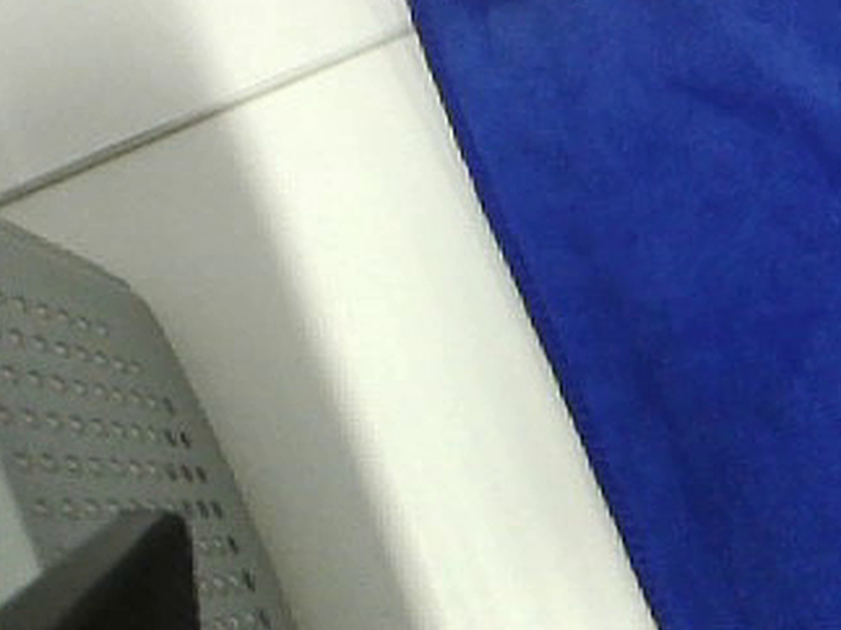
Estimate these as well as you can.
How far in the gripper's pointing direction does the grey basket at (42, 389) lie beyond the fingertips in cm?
13.5
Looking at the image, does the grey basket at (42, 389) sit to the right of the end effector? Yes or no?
No
